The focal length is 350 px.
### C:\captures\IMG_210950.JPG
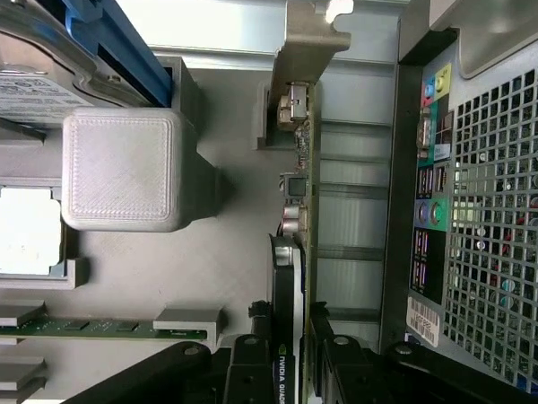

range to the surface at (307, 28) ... 115 mm.
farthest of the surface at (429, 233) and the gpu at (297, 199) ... The surface at (429, 233).
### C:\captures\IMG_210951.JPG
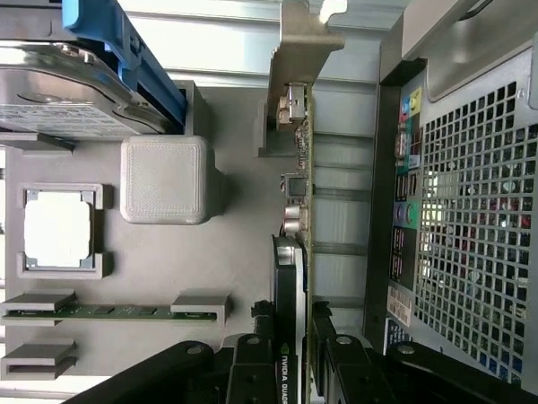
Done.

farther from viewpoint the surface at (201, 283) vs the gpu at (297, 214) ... The surface at (201, 283).
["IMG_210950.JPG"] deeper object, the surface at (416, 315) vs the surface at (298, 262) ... The surface at (416, 315).
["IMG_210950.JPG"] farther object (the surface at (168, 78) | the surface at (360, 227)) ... The surface at (360, 227).
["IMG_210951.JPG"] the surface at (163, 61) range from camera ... 260 mm.
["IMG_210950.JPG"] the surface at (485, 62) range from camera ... 153 mm.
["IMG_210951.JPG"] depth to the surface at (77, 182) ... 251 mm.
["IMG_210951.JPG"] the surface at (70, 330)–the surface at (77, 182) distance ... 107 mm.
